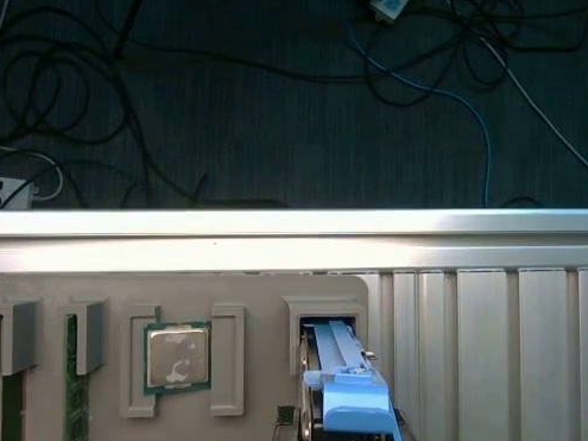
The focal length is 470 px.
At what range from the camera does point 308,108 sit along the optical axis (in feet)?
3.73

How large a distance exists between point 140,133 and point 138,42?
0.706 feet

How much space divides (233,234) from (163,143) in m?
0.90

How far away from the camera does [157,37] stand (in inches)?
44.65

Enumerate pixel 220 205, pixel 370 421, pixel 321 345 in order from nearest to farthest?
pixel 370 421
pixel 321 345
pixel 220 205

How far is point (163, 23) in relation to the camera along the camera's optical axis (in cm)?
113.7

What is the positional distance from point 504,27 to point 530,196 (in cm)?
43.1

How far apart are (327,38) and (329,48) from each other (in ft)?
0.08

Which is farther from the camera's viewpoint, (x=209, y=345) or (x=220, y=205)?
(x=220, y=205)

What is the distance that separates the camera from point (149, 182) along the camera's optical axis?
3.640 feet

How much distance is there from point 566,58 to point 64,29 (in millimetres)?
1227

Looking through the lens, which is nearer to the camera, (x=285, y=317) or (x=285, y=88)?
(x=285, y=317)

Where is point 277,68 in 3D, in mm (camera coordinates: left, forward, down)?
(39, 1141, -361)

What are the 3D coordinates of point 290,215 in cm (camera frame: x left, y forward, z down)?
(0.2, 28.1, -0.3)

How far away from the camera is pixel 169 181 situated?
1.11 m

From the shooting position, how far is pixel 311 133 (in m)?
1.13

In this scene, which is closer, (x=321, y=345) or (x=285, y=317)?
(x=321, y=345)

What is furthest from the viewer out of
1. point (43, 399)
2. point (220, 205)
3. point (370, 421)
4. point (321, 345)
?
point (220, 205)

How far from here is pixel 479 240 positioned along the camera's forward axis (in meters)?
0.28

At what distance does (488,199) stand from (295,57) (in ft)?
1.92

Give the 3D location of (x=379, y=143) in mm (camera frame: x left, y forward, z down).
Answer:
(-208, 1140, -186)

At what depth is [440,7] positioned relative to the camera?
3.844 feet

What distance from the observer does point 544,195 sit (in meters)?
1.15
